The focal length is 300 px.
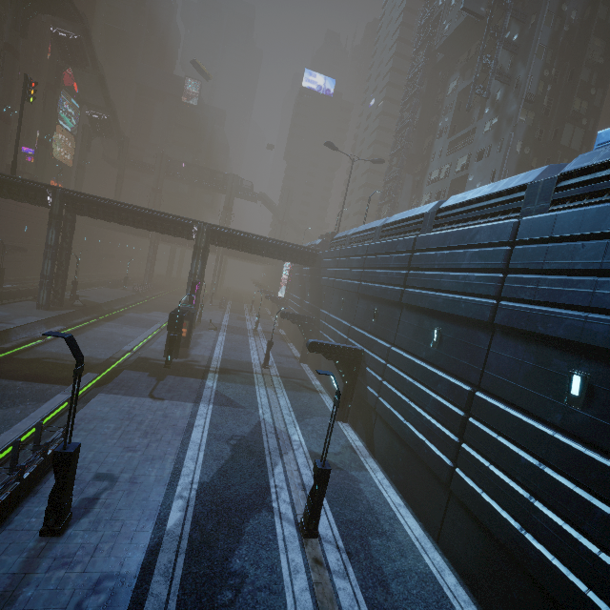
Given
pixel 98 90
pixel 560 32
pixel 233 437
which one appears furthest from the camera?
pixel 98 90

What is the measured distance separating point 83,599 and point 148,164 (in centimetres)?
8318

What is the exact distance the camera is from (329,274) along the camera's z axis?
2953 cm

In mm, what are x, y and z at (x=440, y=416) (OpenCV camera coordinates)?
(5271, 4309, 11836)

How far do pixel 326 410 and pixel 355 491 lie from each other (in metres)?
7.91

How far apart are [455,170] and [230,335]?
33719 millimetres

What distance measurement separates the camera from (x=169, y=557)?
28.3ft

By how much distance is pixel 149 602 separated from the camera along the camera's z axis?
24.3ft

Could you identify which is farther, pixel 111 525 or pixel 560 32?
pixel 560 32

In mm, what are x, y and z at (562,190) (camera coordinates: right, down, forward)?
(8090, -3604, 9570)

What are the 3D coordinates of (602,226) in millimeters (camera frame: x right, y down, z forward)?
(7511, -1983, 7691)

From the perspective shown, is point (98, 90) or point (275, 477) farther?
point (98, 90)

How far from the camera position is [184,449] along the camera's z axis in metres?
13.5

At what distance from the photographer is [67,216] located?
32.1m

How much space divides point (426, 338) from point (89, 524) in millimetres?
13823

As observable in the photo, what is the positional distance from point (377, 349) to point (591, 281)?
1081 centimetres

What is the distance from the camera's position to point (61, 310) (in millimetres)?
32031

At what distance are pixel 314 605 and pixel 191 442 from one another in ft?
27.1

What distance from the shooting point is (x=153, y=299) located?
5728 centimetres

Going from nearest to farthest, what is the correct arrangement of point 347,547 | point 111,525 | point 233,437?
point 111,525 → point 347,547 → point 233,437

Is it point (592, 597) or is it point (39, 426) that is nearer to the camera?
point (592, 597)

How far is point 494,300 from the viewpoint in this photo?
10.5 metres

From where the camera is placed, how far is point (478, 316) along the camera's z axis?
10.9 meters
